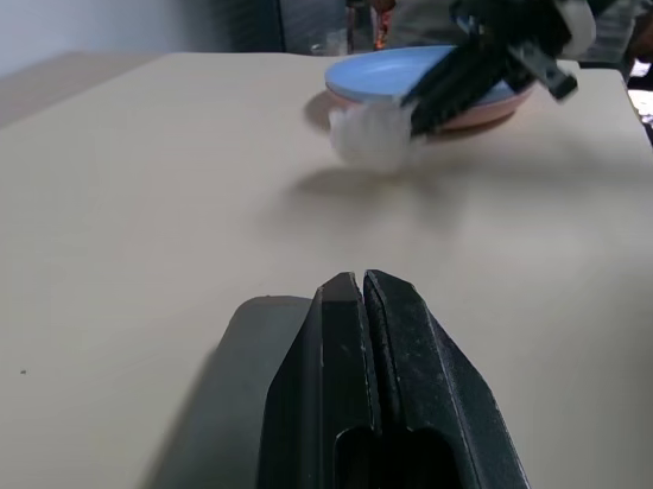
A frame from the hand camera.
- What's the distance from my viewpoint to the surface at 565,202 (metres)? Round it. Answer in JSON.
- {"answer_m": 0.28}
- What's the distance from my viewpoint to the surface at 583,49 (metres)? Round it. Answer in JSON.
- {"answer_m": 0.25}
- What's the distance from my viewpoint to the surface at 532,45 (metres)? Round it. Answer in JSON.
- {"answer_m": 0.24}
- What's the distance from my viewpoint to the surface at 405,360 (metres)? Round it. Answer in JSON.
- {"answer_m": 0.07}
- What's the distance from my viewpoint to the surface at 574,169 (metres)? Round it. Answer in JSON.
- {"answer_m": 0.32}
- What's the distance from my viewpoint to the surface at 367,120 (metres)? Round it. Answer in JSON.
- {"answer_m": 0.28}
